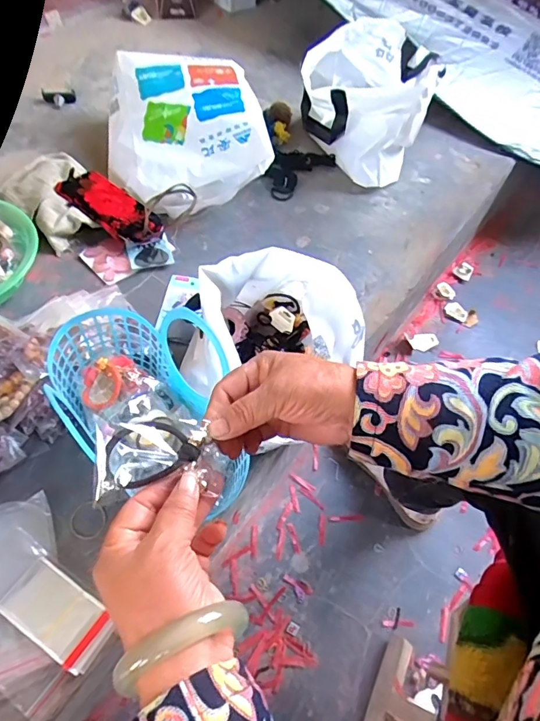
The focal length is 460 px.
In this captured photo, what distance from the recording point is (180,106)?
2.873ft

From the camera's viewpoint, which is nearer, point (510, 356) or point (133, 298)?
point (133, 298)

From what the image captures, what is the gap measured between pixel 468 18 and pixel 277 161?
2.899 ft

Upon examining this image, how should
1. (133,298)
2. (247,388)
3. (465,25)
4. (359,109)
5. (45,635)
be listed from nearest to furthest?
1. (247,388)
2. (45,635)
3. (133,298)
4. (359,109)
5. (465,25)

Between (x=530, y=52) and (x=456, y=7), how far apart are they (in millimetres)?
283

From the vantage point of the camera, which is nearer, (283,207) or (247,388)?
(247,388)

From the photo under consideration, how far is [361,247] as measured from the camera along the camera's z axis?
2.932 feet

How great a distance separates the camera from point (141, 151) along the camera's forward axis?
0.875m

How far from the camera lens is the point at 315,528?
2.556ft

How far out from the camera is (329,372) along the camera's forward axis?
32.2 centimetres

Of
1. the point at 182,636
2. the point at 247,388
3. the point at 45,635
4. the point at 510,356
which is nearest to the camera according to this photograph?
the point at 182,636

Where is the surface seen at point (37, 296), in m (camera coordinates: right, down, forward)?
(-0.385, -0.107, 0.765)

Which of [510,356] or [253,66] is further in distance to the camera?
[253,66]

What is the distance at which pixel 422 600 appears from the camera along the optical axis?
737 millimetres

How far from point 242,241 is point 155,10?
3.521ft

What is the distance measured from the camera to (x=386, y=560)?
0.765m

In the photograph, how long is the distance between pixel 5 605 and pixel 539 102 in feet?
4.975

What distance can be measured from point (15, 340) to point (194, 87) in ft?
2.040

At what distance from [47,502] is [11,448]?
0.081m

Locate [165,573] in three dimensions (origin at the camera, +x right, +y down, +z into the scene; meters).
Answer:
(-0.056, 0.114, 0.247)

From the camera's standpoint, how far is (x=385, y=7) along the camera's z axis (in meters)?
1.320

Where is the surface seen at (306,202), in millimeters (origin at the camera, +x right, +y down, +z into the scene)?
(76, -323, 948)

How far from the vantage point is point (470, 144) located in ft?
3.687
